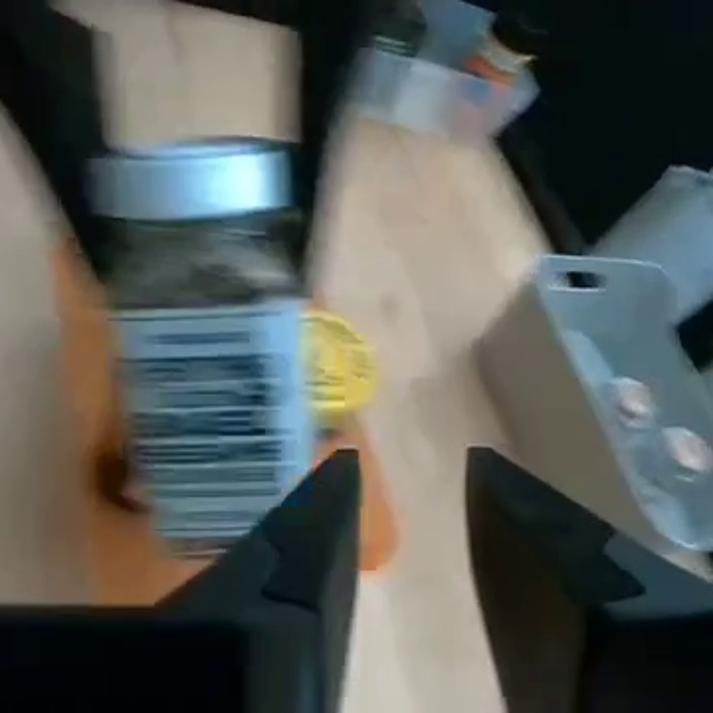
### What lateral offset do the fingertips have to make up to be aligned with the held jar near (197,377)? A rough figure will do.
2 inches to the left.

